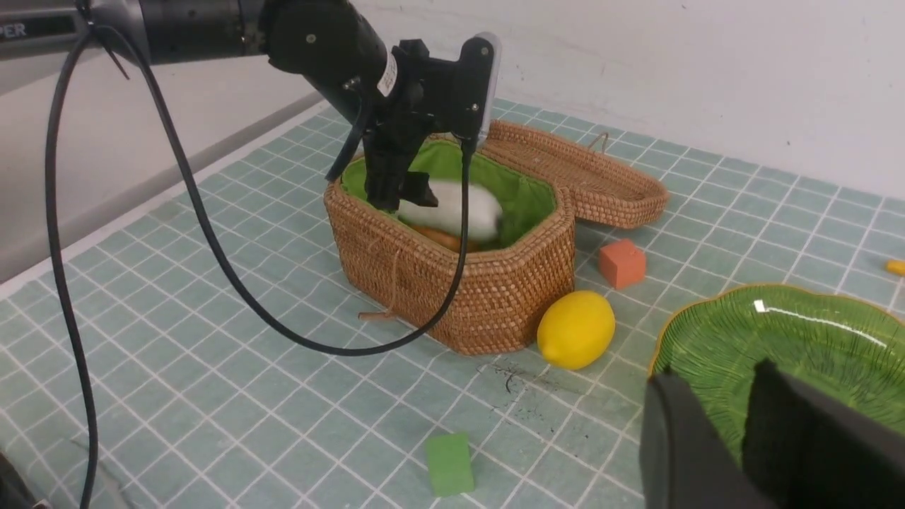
**Question:** how wide would u say the lemon seen at <576, 329> is
Report lengths in centimeters.
**Answer:** 8.0 centimetres.

**Question:** How far is the wicker basket seen at <397, 264> located from the plate seen at <831, 338> (centimeters)?
**Answer:** 41.2 centimetres.

